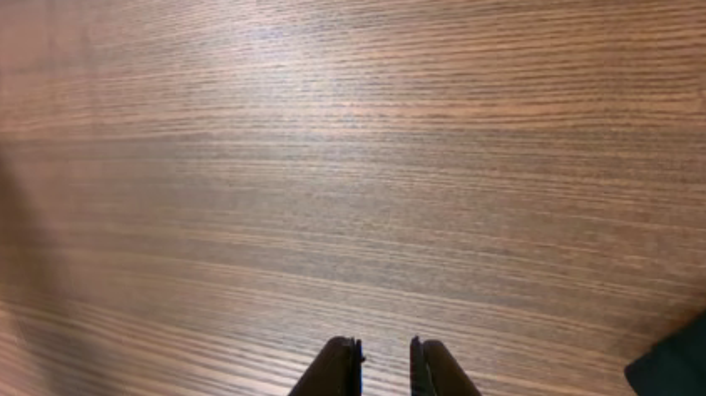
Range to the surface at x=606, y=328? Round it.
23 centimetres.
From where this photo was taken, how far away is the surface at x=511, y=289? Round it.
25 centimetres.
Compute the depth of the surface at x=46, y=313 in camera coordinates. Round it.
43 centimetres.
